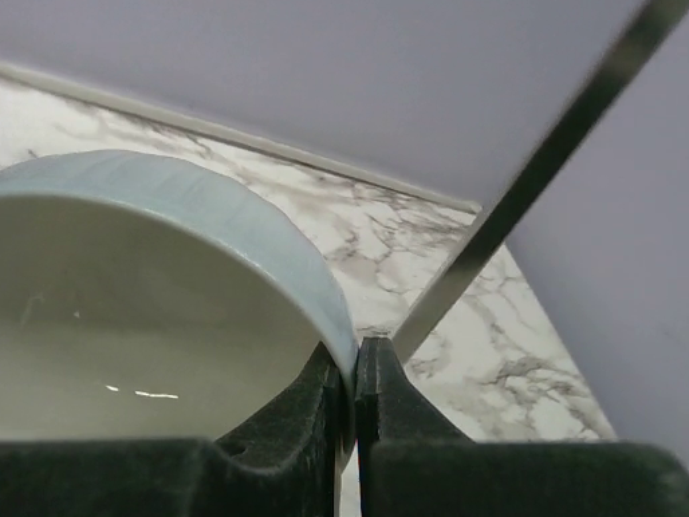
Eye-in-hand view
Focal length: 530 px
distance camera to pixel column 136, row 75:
47 cm.
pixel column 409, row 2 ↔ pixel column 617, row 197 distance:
28 cm.
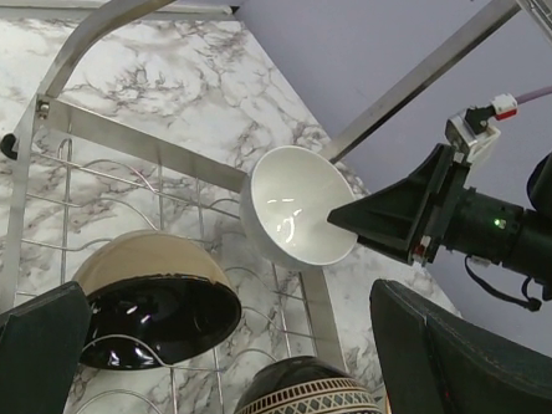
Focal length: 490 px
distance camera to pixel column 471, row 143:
42 cm.
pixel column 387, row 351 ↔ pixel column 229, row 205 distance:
43 cm.
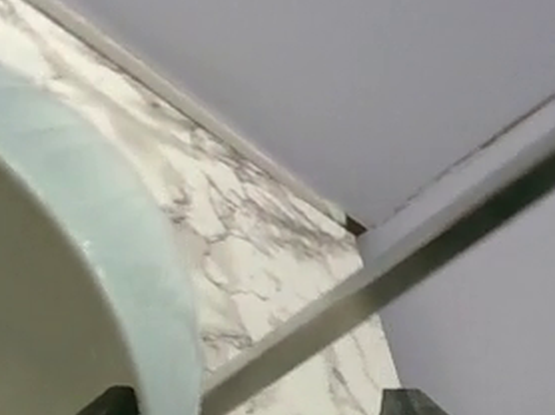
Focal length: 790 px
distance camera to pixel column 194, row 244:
47 cm.
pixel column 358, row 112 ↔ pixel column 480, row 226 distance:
46 cm.
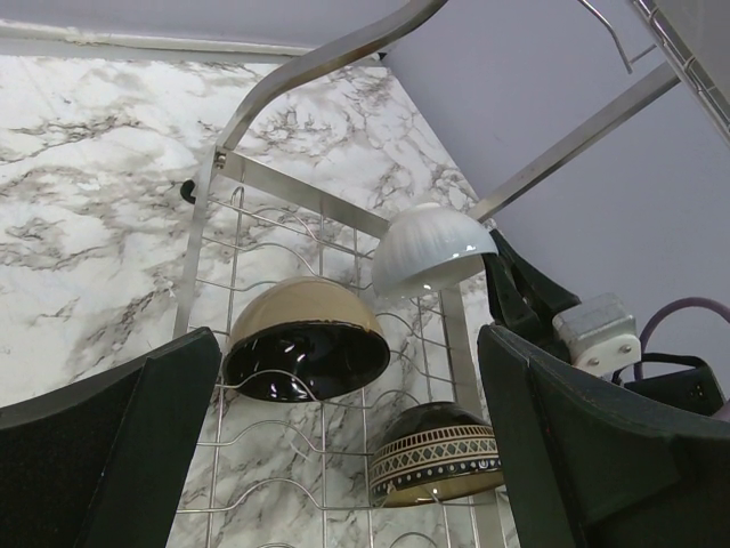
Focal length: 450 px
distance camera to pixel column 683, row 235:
68 cm.
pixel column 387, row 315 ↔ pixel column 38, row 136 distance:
36 cm.
